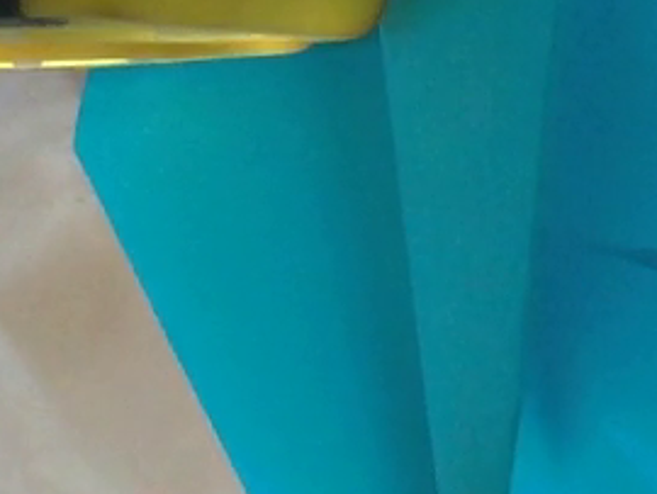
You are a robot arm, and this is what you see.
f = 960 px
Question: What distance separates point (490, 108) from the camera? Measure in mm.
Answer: Around 107 mm

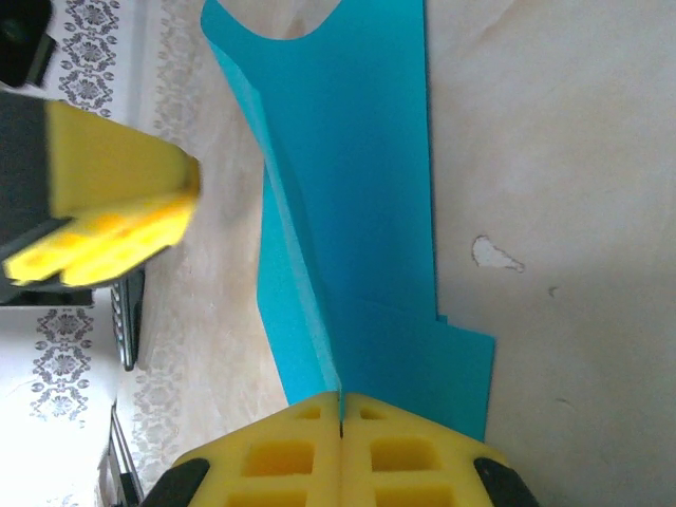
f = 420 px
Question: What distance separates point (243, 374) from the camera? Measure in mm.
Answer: Around 182 mm

